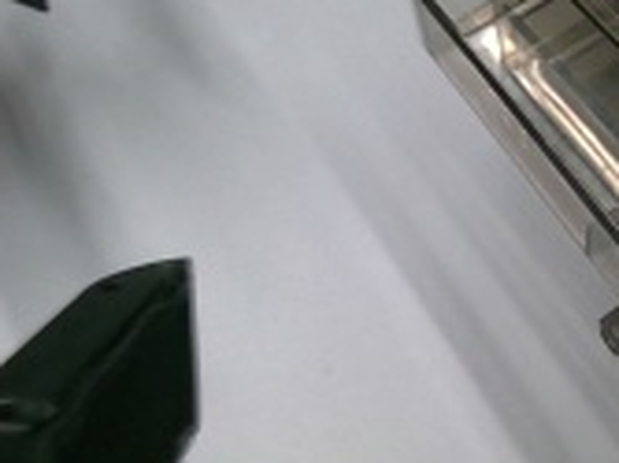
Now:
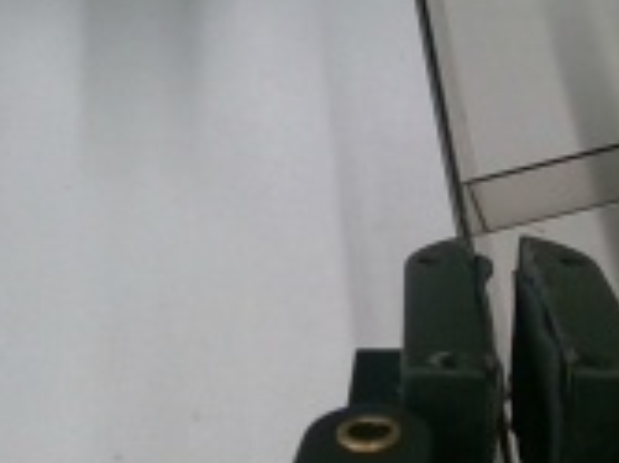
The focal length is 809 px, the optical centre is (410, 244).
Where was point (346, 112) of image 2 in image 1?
[261, 284]
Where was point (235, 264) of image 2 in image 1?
[224, 445]
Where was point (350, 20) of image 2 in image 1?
[231, 205]
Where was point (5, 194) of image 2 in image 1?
out of view
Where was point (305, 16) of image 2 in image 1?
[192, 215]
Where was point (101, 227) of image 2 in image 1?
hidden
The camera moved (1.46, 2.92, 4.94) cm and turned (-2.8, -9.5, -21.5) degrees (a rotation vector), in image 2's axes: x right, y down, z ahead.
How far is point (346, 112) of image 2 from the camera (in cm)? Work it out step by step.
Same point in image 1: (261, 284)
Lens distortion: small
With the camera's turn undone = (261, 284) rotated by (2.8, 9.5, 21.5) degrees = (397, 213)
Parallax in y = 213 - 112 = 101 px
Pixels from centre = 213 - 244 = -31 px
Depth = (focal length * move down - pixels from centre * move ahead) / parallax = (809 * 2.92 - (-31) * 4.94) / 101 = (2362.28 - (-153.14)) / 101 = 2515.42 / 101 = 24.9 cm
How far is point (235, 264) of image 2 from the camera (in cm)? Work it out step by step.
Same point in image 1: (224, 445)
Lens distortion: small
With the camera's turn undone = (224, 445) rotated by (2.8, 9.5, 21.5) degrees = (309, 345)
Parallax in y = 345 - 264 = 81 px
Pixels from centre = 345 - 244 = 101 px
Depth = (focal length * move down - pixels from centre * move ahead) / parallax = (809 * 2.92 - 101 * 4.94) / 81 = (2362.28 - 498.94) / 81 = 1863.34 / 81 = 23.0 cm
